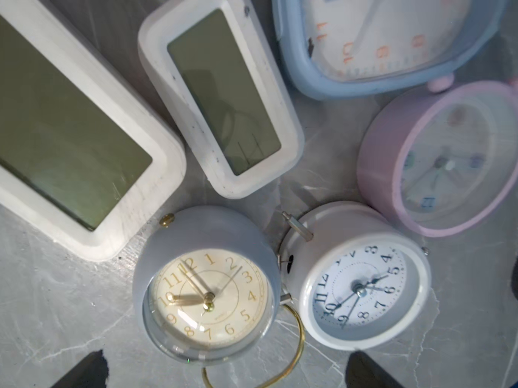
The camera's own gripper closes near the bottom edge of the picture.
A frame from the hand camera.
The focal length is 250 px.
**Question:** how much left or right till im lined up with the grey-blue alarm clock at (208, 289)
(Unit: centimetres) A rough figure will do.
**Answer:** left by 1 centimetre

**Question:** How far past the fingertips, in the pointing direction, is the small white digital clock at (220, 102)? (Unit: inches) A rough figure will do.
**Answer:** around 3 inches

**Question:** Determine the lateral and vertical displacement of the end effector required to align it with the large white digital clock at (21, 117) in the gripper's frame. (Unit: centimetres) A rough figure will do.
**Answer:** left by 8 centimetres, up by 8 centimetres

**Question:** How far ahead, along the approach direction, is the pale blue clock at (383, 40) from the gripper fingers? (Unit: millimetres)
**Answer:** around 79 millimetres

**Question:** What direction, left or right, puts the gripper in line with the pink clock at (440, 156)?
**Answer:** right

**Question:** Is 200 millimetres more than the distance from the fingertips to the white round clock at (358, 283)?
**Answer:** yes

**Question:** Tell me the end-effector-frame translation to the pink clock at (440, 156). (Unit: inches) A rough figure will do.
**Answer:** right by 5 inches, up by 2 inches, forward by 4 inches

